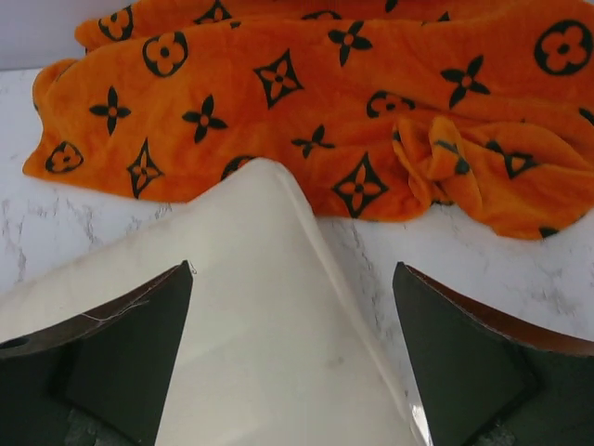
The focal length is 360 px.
The pillow at pixel column 251, row 325 — depth? A rough figure will do.
=> 29 centimeters
Can you tell if the spot at pixel column 332, row 255 is closer to the camera than the spot at pixel column 304, row 88?
=> yes
What's the 3D distance the spot at pixel column 360, row 45 to the pillow at pixel column 251, row 325? A rough figure will do.
=> 32 centimeters
Is the camera more than 70 centimeters away from the spot at pixel column 315, row 74?
=> no
Which of the spot at pixel column 37, row 81 or the spot at pixel column 360, row 45 is the shorter distance from the camera?
=> the spot at pixel column 360, row 45
Camera-to-spot at pixel column 301, row 49 range? A rough figure will do.
=> 43 centimeters
Where along the depth axis is the spot at pixel column 14, row 139, counting from the camera? A rough figure will do.
=> 52 centimeters
